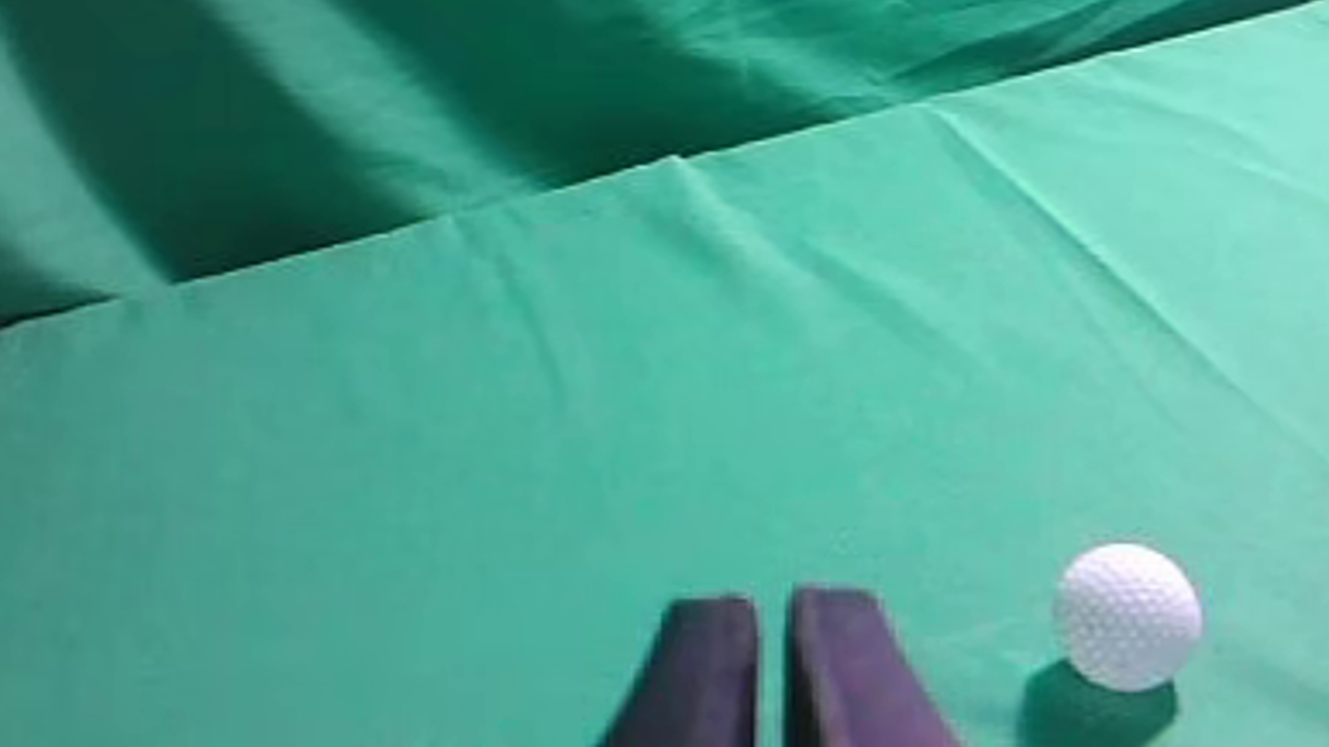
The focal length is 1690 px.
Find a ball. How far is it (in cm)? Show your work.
Position in the image: (1127, 607)
Endpoints: (1072, 562), (1179, 669)
Apparent span = √((1179 - 1072)² + (669 - 562)²) = 151 px
Actual span ≈ 4.0 cm
Depth = focal length · actual span / apparent span = 1690 · 4.0 / 151 = 44.8 cm
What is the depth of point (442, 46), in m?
0.782
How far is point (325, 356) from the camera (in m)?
0.696
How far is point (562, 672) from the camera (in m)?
0.514
